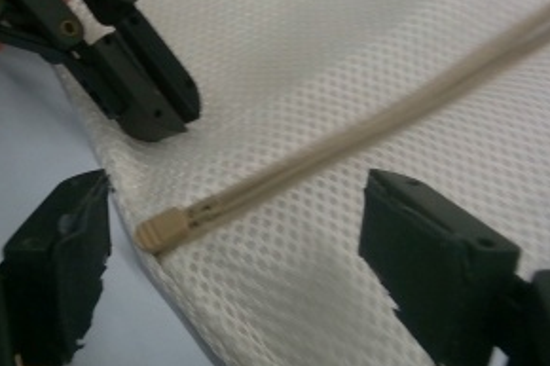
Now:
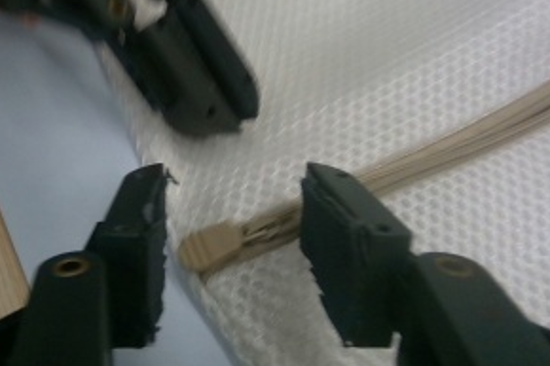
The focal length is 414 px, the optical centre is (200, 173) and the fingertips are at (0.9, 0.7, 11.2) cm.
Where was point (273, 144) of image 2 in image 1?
[216, 139]
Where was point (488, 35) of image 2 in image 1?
[392, 34]
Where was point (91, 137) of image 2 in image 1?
[56, 148]
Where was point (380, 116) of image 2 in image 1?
[307, 107]
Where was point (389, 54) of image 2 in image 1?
[312, 56]
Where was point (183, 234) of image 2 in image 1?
[138, 222]
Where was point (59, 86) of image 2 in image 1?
[25, 107]
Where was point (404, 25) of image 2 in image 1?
[325, 32]
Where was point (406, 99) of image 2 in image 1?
[329, 91]
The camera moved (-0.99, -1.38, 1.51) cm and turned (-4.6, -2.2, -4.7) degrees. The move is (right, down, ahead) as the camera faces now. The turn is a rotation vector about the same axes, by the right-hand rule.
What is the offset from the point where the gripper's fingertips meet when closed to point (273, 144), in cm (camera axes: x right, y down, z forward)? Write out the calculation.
Same point in image 1: (216, 139)
Lens distortion: small
With the camera's turn undone = (216, 139) rotated by (4.6, 2.2, 4.7) degrees = (236, 107)
Shift in x = 236 - 273 = -37 px
Pixels from centre = 236 - 200 = 36 px
Depth = (focal length * move right - pixels from centre * move ahead) / shift = (414 * (-0.99) - 36 * 1.51) / (-37) = (-409.86 - 54.36) / (-37) = -464.22 / (-37) = 12.5 cm
Right of the camera = (x - centre x) * depth / focal length = (273 - 200) * 12.5 / 414 = 2.2 cm
Down from the camera = (y - centre y) * depth / focal length = (144 - 173) * 12.5 / 414 = -0.9 cm
Offset = (right, down, depth) - fingertips = (2.2, -0.9, 12.5) - (0.9, 0.7, 11.2) = (1.3, -1.6, 1.3) cm
Between the fingers? no
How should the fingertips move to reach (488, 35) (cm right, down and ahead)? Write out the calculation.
Same point in image 1: (392, 34)
Lens distortion: small
With the camera's turn undone = (392, 34) rotated by (4.6, 2.2, 4.7) degrees = (431, 11)
Shift in x = 431 - 488 = -57 px
Pixels from centre = 431 - 200 = 231 px
Depth = (focal length * move right - pixels from centre * move ahead) / shift = (414 * (-0.99) - 231 * 1.51) / (-57) = (-409.86 - 348.81) / (-57) = -758.67 / (-57) = 13.3 cm
Right of the camera ~ 9.4 cm
Down from the camera ~ -4.5 cm
Offset = (right, down, depth) - fingertips = (9.4, -4.5, 13.3) - (0.9, 0.7, 11.2) = (8.5, -5.2, 2.1) cm
Between the fingers? no
